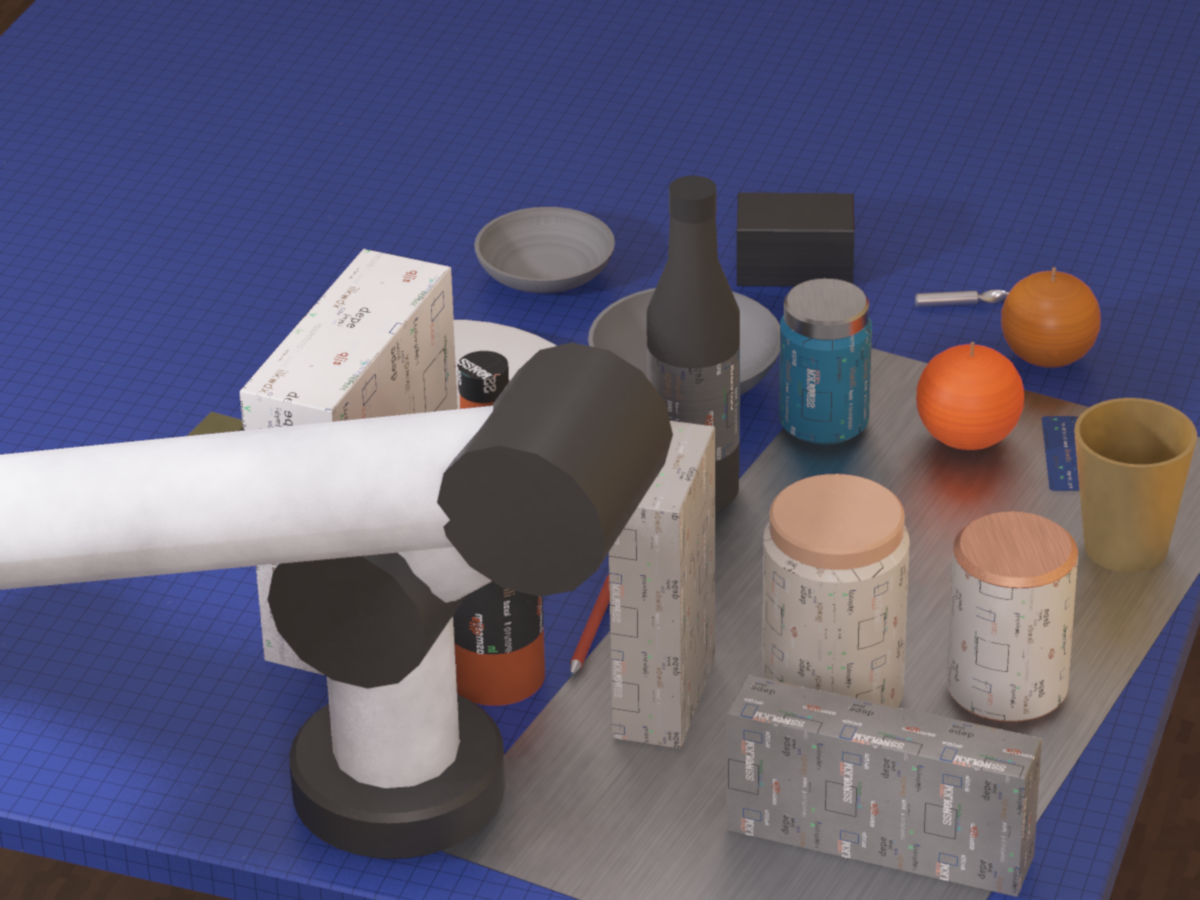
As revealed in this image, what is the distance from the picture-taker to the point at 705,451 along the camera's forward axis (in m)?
2.081

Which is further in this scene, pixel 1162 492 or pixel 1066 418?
pixel 1066 418

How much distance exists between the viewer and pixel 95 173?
8.865ft

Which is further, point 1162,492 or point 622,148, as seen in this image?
point 622,148

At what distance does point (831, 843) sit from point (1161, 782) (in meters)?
1.405

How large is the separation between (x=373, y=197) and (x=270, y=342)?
0.206 m

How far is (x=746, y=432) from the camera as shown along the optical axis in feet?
7.888

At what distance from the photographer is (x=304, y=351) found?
6.973 ft

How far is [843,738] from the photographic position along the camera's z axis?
78.69 inches

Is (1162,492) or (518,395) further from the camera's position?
(1162,492)

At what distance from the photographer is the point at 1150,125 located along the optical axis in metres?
2.732

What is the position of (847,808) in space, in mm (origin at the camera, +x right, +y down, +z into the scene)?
(141, 205, 2027)

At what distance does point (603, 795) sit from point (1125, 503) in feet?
1.285

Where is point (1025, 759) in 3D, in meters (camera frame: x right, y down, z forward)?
(0.238, 0.173, 1.980)

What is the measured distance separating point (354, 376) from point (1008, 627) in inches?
16.34

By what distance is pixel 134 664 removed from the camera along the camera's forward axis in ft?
7.250

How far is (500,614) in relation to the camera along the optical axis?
2.130m
